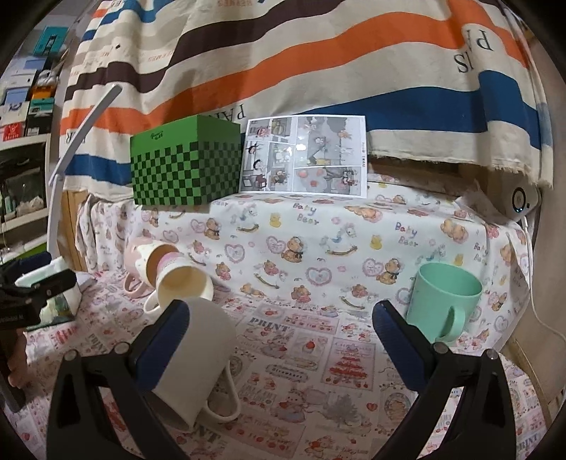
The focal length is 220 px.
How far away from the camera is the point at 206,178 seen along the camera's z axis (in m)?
0.293

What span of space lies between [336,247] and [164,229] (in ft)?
0.954

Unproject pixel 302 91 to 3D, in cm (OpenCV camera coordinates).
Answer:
(3.9, -27.5, 33.6)

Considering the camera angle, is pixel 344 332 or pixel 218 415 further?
pixel 344 332

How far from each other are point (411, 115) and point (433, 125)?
1.44 inches

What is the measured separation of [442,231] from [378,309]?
20.3 centimetres

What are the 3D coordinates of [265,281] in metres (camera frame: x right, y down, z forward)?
(-0.024, 0.065, 0.324)

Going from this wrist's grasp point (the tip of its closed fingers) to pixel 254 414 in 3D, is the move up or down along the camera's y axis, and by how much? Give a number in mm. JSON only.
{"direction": "down", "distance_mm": 114}

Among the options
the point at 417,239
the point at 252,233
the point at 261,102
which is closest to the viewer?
the point at 417,239

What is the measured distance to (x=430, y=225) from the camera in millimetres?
223

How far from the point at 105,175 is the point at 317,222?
50.8 centimetres

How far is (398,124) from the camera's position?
264mm

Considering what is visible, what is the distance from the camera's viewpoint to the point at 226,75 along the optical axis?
1.079ft

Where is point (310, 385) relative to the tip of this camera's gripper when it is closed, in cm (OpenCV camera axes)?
(2.7, 10.5, 4.5)

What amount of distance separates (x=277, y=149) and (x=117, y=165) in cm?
38.2

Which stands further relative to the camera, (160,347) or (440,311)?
(440,311)

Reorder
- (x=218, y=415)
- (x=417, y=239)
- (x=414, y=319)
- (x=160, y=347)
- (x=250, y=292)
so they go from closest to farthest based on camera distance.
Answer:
(x=160, y=347) < (x=218, y=415) < (x=414, y=319) < (x=417, y=239) < (x=250, y=292)

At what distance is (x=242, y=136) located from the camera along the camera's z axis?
39.0 cm

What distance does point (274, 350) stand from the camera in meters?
0.221

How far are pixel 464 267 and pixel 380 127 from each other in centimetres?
25.5

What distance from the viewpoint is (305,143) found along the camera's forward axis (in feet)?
1.169

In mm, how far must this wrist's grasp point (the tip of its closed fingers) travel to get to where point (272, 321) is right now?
161

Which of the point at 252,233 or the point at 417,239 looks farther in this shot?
the point at 252,233

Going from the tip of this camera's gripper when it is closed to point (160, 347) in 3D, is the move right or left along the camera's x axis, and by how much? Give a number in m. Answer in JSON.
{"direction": "left", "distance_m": 0.051}

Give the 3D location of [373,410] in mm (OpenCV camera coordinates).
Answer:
(82, 153, 136)

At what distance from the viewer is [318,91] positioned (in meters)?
0.332

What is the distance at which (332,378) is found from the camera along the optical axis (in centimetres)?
18.1
